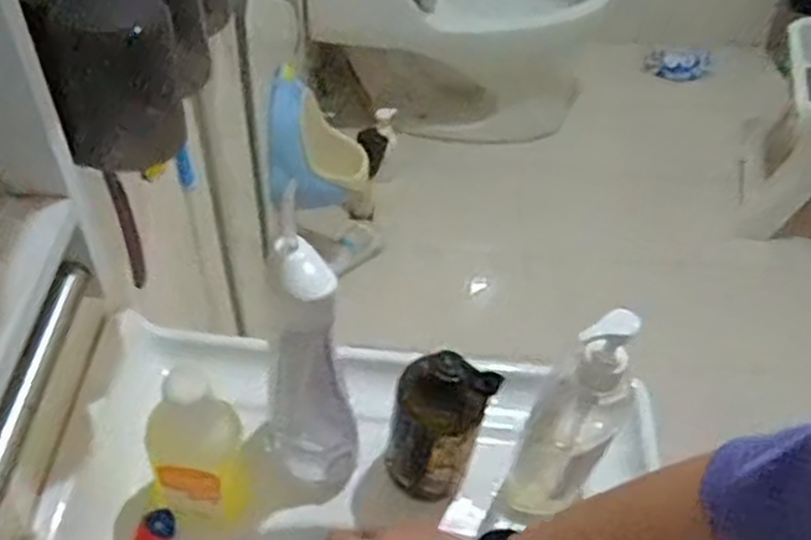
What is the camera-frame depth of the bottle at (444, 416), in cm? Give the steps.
Edge pixels: (462, 356), (405, 493)
True size across the view: about 11.1 cm
Size in the image = sqrt((462 - 405)^2 + (493 - 356)^2) = 148 px
Focal length: about 810 px
Depth = focal length * true size / size in the image = 810 * 11.1 / 148 = 60.8 cm
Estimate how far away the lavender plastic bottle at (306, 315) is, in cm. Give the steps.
Edge pixels: (287, 185), (325, 486)
True size across the view: about 21.8 cm
Size in the image = sqrt((325 - 287)^2 + (486 - 185)^2) = 303 px
Depth = focal length * true size / size in the image = 810 * 21.8 / 303 = 58.3 cm
